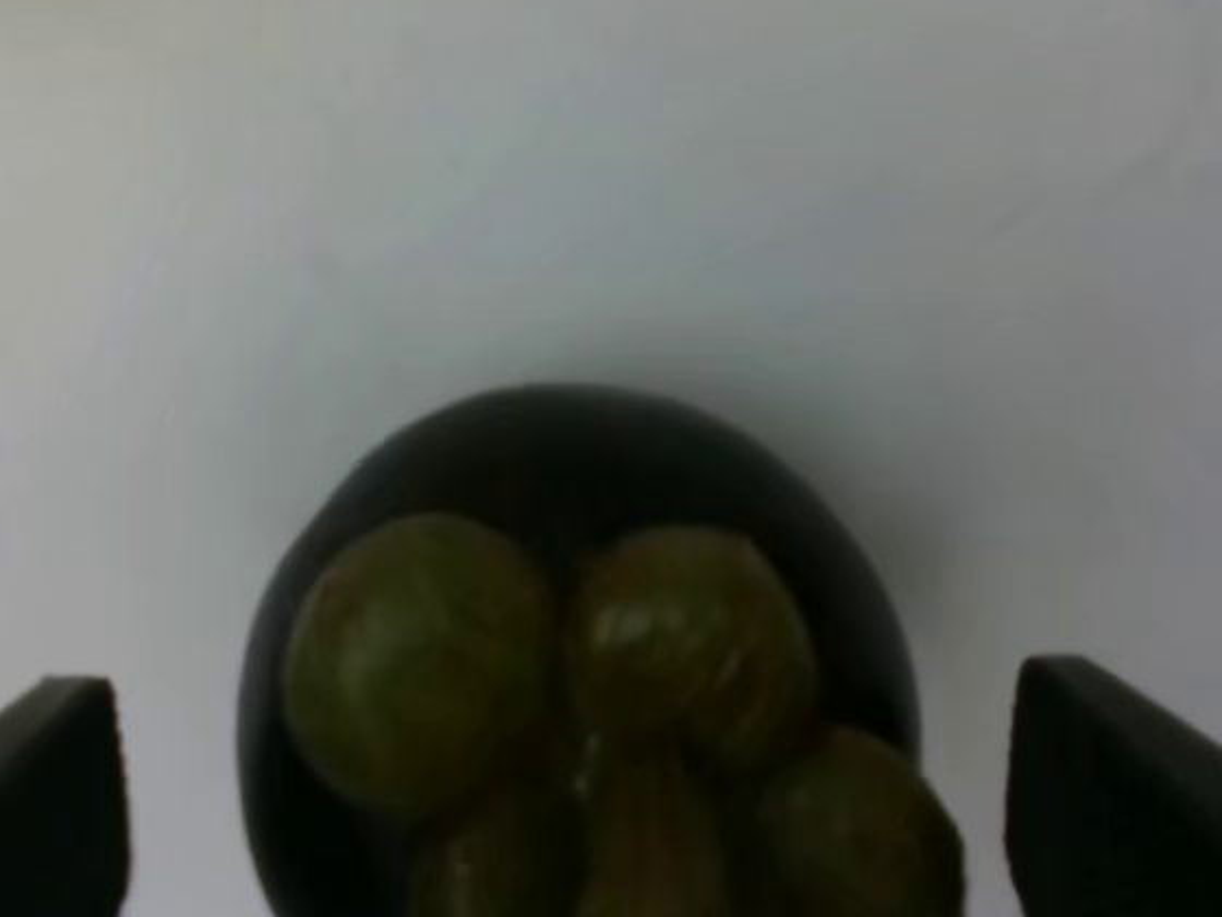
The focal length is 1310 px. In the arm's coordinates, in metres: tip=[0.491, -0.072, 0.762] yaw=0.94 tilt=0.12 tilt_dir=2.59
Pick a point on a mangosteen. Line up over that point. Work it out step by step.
Mangosteen: at (579, 634)
Spot straight below the gripper: (575, 739)
Offset right in the image ≈ -0.001 m
Offset up in the image ≈ 0.017 m
Image right, in the arm's axes = (cos(yaw), sin(yaw)) = (cos(0.94), sin(0.94)) = (0.590, 0.808)
Image up, in the arm's axes = (-sin(yaw), cos(yaw)) = (-0.808, 0.590)
Move = offset right × image right + offset up × image up = -0.001 × (0.590, 0.808) + 0.017 × (-0.808, 0.590) = (-0.014, 0.009) m
Goal = tip + move = (0.491, -0.072) + (-0.014, 0.009) = (0.477, -0.063) m
Distance to move = √((-0.014)² + 0.009²) = 0.017 m
Lined up before moving (within 0.02 m)? 0.017 < 0.02, so yes
